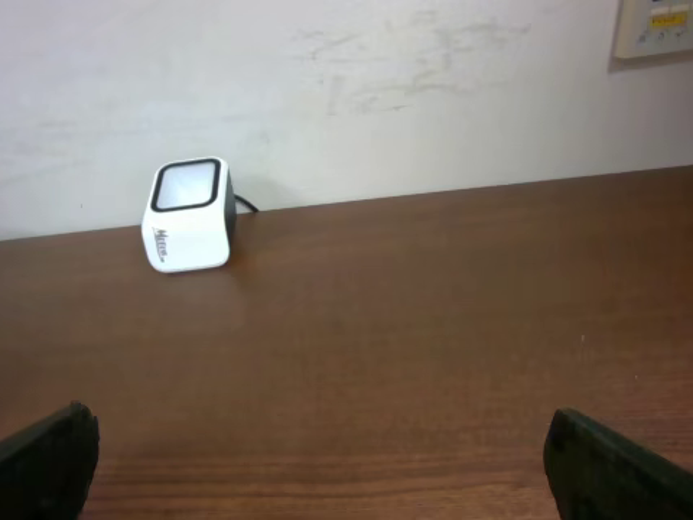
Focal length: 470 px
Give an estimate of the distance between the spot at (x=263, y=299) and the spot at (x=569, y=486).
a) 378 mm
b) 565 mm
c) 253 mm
a
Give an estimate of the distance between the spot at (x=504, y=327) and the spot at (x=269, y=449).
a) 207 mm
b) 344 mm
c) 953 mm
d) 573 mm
a
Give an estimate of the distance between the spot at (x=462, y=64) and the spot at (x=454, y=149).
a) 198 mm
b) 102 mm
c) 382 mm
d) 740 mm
b
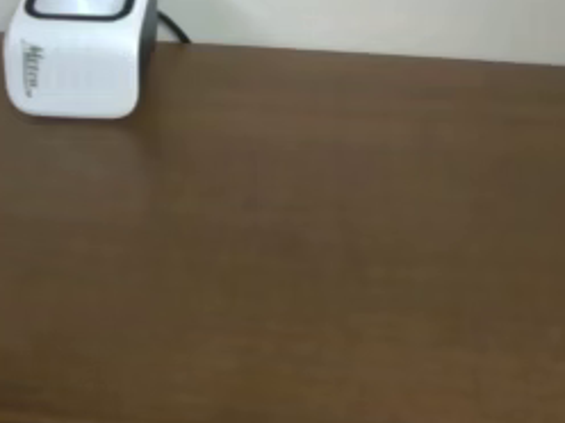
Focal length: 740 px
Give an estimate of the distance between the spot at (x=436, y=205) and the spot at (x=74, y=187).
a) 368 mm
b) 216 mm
b
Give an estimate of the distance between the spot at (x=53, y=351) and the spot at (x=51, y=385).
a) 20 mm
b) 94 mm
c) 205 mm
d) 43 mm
a
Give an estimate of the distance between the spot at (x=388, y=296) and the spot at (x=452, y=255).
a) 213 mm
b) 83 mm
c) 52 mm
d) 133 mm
c
